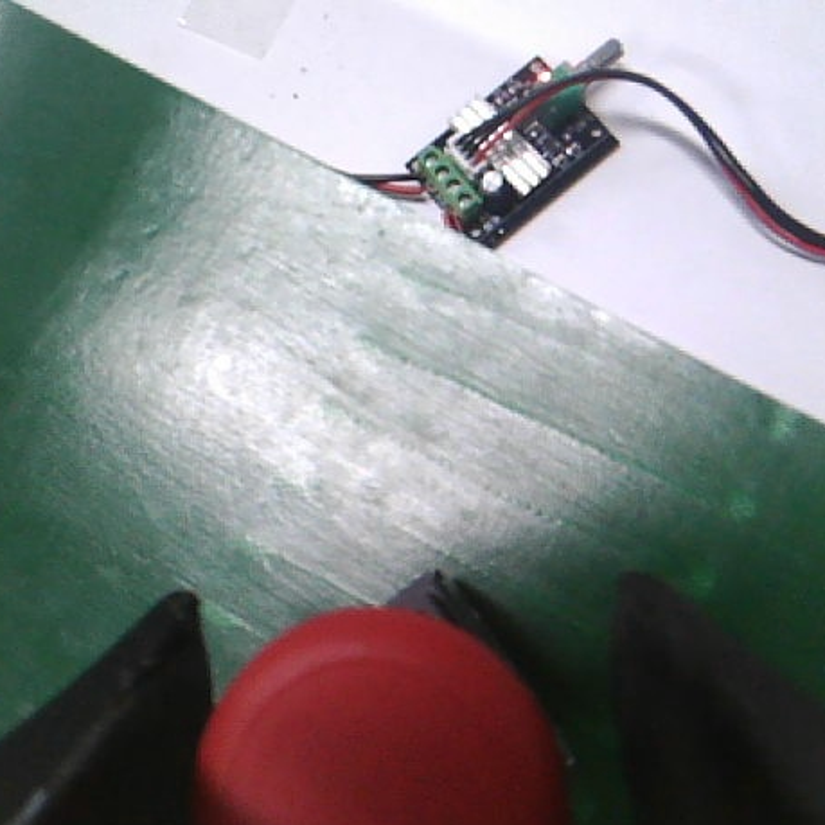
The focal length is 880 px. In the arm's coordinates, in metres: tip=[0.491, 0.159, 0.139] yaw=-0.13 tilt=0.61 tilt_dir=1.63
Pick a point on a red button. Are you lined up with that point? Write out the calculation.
Red button: pixel (376, 737)
Spot straight below the gripper: (423, 653)
Error right in the picture ≈ 0.000 m
Error up in the picture ≈ -0.006 m
Picture right, in the arm's axes = (cos(yaw), sin(yaw)) = (cos(-0.13), sin(-0.13)) = (0.992, -0.130)
Picture up, in the arm's axes = (-sin(yaw), cos(yaw)) = (0.130, 0.992)
Move = error right * picture right + error up * picture up = 0.000 * (0.992, -0.130) + (-0.006) * (0.130, 0.992) = (-0.001, -0.006) m
New position = tip + move = (0.491, 0.159) + (-0.001, -0.006) = (0.490, 0.153) m
Length of the move = sqrt((-0.001)^2 + (-0.006)^2) = 0.006 m
Lined up (within 0.02 m)? 0.006 < 0.02, so yes
